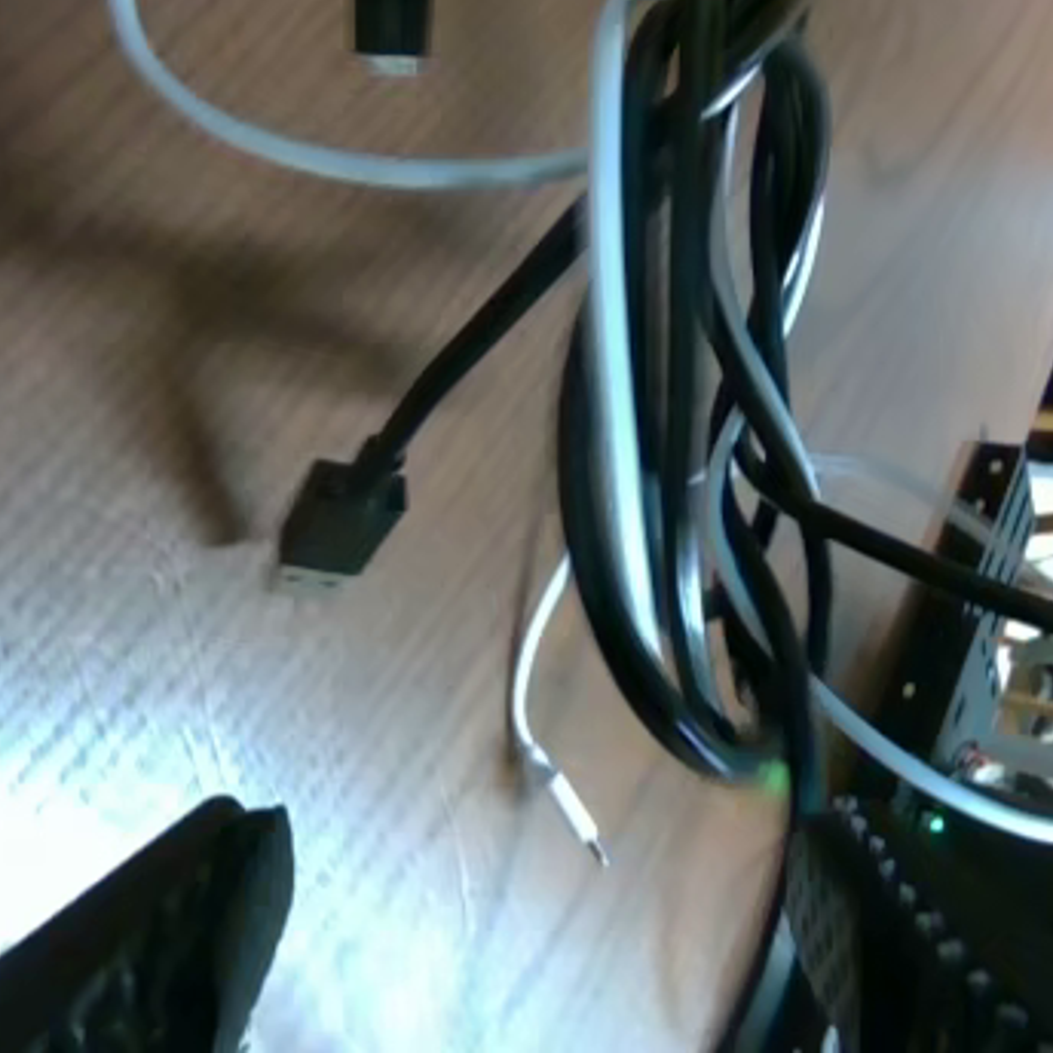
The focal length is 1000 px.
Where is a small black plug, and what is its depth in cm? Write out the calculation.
Location: (350, 503)
Edge pixels: (308, 588), (366, 473)
Size in the image = sqrt((366 - 308)**2 + (588 - 473)**2) = 129 px
Actual size ~ 2.4 cm
Depth = focal length * actual size / size in the image = 1000 * 2.4 / 129 = 18.6 cm
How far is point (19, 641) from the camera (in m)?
0.15
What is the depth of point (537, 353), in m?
0.23
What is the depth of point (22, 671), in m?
0.15
